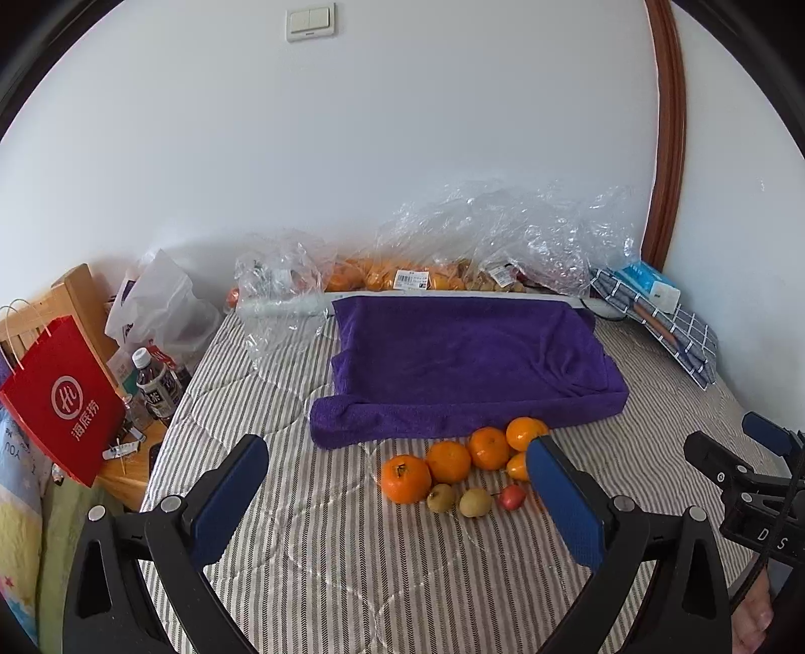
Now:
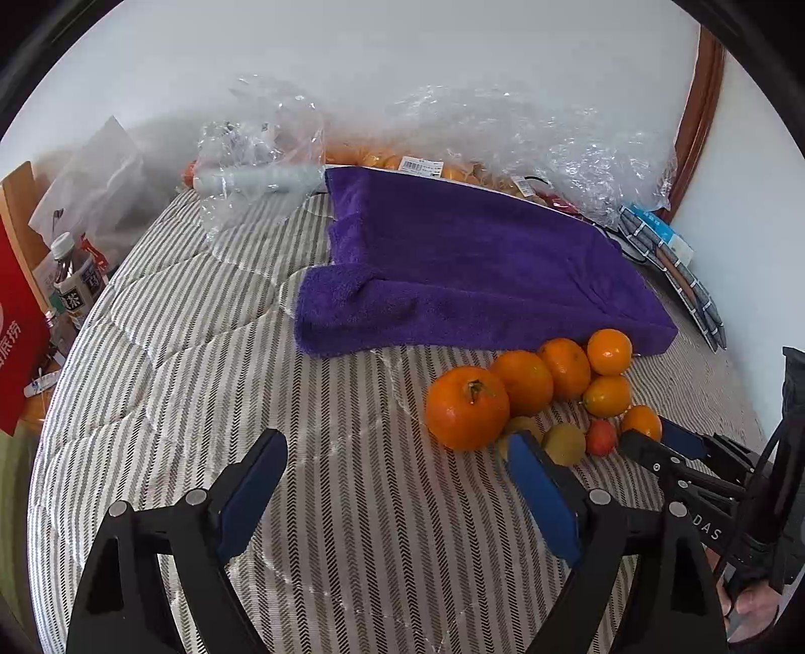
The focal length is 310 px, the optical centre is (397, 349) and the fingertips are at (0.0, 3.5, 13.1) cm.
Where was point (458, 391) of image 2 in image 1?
[392, 471]
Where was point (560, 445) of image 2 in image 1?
[466, 504]
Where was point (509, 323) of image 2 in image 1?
[446, 420]
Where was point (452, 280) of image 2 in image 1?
[417, 389]
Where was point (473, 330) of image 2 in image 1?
[422, 427]
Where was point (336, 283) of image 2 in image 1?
[330, 409]
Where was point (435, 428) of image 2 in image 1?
[384, 491]
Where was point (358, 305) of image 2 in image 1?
[343, 420]
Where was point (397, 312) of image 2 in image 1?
[367, 422]
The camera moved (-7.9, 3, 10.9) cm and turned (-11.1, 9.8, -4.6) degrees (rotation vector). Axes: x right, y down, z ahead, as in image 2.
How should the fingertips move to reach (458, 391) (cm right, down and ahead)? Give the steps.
Same point in image 1: (392, 471)
Lens distortion: small
Corrected for the turn = (392, 471) rotated by (11.1, -9.8, 4.6) degrees = (333, 405)
Disparity in x = 333 - 458 = -125 px
Pixels from centre = 333 - 397 = -64 px
Depth = (focal length × move right - pixels from centre × move ahead) / disparity = (310 × (-7.9) - (-64) × 10.9) / (-125) = (-2449 - (-697.6)) / (-125) = -1751.4 / (-125) = 14.0 cm
Right of the camera = (x - centre x) × depth / focal length = (458 - 397) × 14.0 / 310 = 2.8 cm
Down from the camera = (y - centre y) × depth / focal length = (391 - 349) × 14.0 / 310 = 1.9 cm
Offset = (right, down, depth) - fingertips = (2.8, 1.9, 14.0) - (0.0, 3.5, 13.1) = (2.8, -1.6, 0.9) cm
Between the fingers? maybe
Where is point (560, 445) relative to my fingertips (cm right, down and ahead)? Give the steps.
Same point in image 1: (466, 504)
Lens distortion: too large to triangulate
Depth by eye ≈ 14.3 cm
Right of the camera ≈ 8.6 cm
Down from the camera ≈ 5.1 cm
Offset = (right, down, depth) - fingertips = (8.6, 5.1, 14.3) - (0.0, 3.5, 13.1) = (8.6, 1.6, 1.2) cm
Between the fingers? no
